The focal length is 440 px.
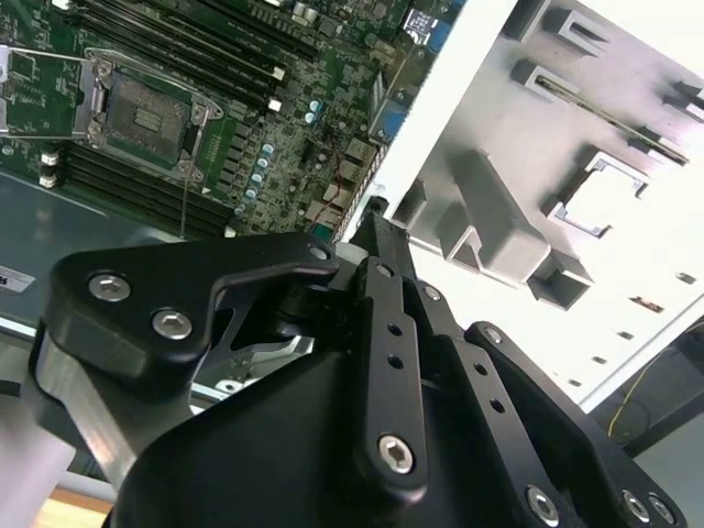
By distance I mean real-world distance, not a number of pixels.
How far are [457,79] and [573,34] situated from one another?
0.568 ft

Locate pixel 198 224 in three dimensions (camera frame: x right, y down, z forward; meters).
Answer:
(-0.131, -0.032, 0.376)

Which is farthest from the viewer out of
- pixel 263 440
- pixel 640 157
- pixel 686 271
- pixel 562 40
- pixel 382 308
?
pixel 686 271

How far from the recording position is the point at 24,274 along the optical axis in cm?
28.6

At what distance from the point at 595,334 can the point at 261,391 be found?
1.538 feet

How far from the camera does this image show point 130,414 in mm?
66

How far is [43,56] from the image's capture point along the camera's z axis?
0.31 meters

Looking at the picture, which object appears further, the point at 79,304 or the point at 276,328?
the point at 276,328

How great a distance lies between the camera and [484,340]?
0.11 m

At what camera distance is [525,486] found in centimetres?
6.7

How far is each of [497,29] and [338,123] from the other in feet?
0.59

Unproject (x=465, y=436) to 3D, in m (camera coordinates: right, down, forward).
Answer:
(0.022, 0.033, 0.081)

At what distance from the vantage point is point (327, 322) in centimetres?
11.1

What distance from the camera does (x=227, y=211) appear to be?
36.8 cm

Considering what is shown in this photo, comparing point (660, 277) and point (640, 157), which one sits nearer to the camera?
point (640, 157)

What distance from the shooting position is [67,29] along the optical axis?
0.30 meters

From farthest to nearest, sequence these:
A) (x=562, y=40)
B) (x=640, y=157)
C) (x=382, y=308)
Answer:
(x=640, y=157)
(x=562, y=40)
(x=382, y=308)

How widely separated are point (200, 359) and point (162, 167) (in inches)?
12.59

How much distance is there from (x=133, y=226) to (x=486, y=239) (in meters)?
0.29

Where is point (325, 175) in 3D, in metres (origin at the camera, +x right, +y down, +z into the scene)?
(-0.020, -0.069, 0.349)

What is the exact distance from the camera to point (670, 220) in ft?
1.25

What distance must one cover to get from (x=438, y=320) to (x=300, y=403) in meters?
0.05

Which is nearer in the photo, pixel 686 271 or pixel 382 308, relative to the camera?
pixel 382 308
